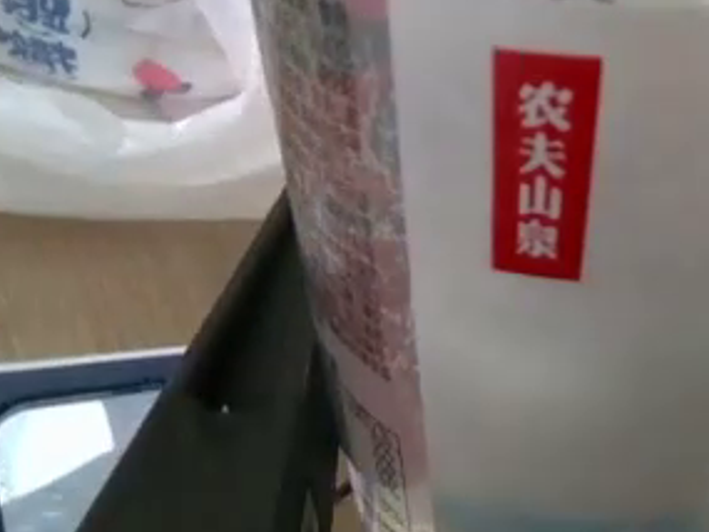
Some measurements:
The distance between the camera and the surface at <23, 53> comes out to sixteen inches.
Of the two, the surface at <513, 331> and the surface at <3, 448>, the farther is the surface at <3, 448>.
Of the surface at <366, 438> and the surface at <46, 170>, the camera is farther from the surface at <46, 170>.
